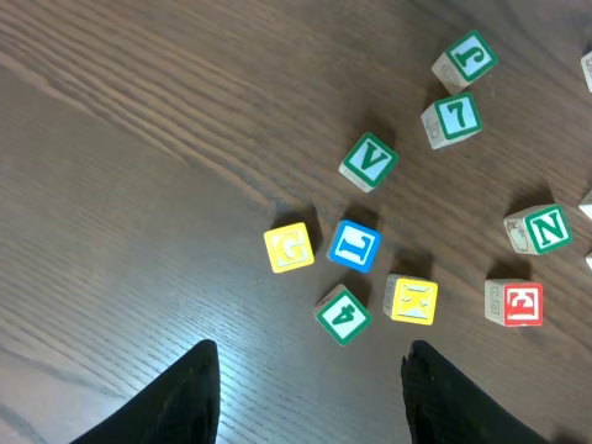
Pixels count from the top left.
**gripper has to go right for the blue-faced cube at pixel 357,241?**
yes

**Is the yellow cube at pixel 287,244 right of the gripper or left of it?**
left

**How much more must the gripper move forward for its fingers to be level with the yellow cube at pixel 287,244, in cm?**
17.6

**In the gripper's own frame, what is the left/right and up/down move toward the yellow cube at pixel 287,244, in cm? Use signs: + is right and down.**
[-1.4, 6.7]

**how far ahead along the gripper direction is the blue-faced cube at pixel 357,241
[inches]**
7.0

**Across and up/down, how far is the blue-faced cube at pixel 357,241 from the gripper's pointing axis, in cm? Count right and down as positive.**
[3.4, 6.5]

